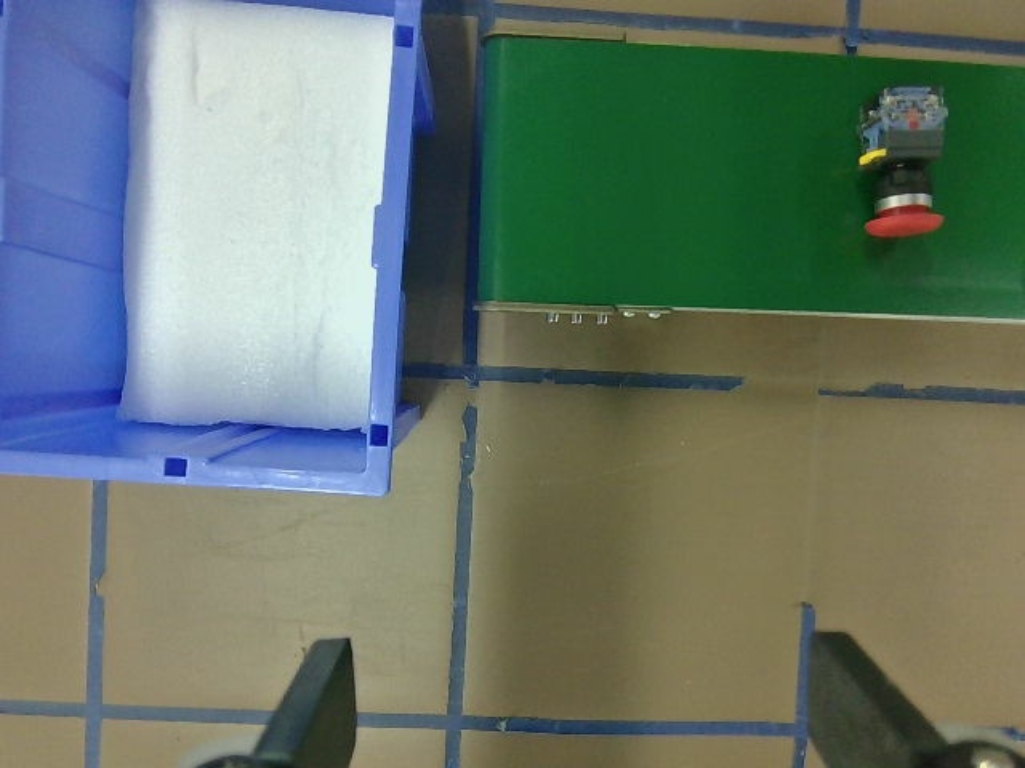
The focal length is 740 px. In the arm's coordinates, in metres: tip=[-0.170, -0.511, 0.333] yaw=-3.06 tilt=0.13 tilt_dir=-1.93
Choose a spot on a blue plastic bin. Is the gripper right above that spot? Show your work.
Blue plastic bin: pixel (66, 60)
Going straight down, the gripper lands at: (513, 475)
Offset right in the picture ≈ -0.233 m
Offset up in the picture ≈ 0.236 m
Picture right, in the arm's axes = (cos(yaw), sin(yaw)) = (cos(-3.06), sin(-3.06)) = (-0.997, -0.082)
Picture up, in the arm's axes = (-sin(yaw), cos(yaw)) = (0.082, -0.997)
Move = offset right × picture right + offset up × picture up = -0.233 × (-0.997, -0.082) + 0.236 × (0.082, -0.997) = (0.252, -0.216) m
New position = tip + move = (-0.170, -0.511) + (0.252, -0.216) = (0.082, -0.727) m
Distance to move = √(0.252² + (-0.216)²) = 0.332 m
Lined up (within 0.02 m)? 0.332 ≥ 0.02, so no
